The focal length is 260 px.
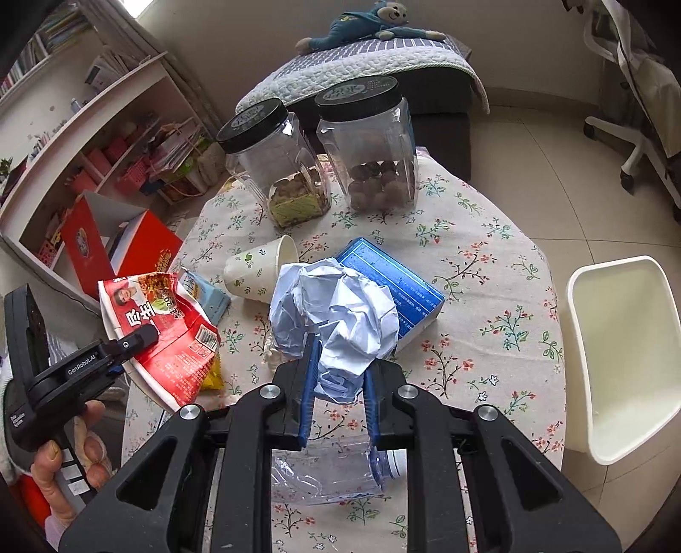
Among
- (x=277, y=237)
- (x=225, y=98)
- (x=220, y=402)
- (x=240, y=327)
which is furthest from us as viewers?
(x=225, y=98)

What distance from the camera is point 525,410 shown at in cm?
16.8

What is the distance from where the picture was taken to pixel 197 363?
0.646ft

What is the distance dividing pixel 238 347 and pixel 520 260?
0.343 metres

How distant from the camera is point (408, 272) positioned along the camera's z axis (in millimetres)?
232

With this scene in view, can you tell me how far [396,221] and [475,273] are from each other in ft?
0.379

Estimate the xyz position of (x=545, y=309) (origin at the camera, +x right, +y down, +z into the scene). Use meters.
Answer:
(0.204, 0.031, 0.203)

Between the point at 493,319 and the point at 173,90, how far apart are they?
1.449 m

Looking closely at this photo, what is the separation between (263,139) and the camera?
0.820 ft

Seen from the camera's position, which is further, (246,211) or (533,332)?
(246,211)

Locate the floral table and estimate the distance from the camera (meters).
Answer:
(489,297), 0.232 meters

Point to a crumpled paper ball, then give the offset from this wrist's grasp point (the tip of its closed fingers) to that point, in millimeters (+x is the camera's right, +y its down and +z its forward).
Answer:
[336,319], offset (-3, -19, -18)

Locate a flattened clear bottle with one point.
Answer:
(327, 472)

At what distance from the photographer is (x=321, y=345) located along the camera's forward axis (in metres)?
0.109

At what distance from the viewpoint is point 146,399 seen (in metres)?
0.301

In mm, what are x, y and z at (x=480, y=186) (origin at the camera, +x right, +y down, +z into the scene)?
(387, -254, 624)

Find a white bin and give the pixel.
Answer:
(625, 353)

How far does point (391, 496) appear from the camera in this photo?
0.168 meters

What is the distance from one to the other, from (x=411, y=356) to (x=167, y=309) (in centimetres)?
23.4

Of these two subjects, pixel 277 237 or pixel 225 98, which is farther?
pixel 225 98

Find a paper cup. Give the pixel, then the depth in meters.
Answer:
(259,268), 0.280 meters

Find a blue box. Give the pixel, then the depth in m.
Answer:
(404, 276), 0.231 m

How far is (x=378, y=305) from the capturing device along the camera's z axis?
0.370ft
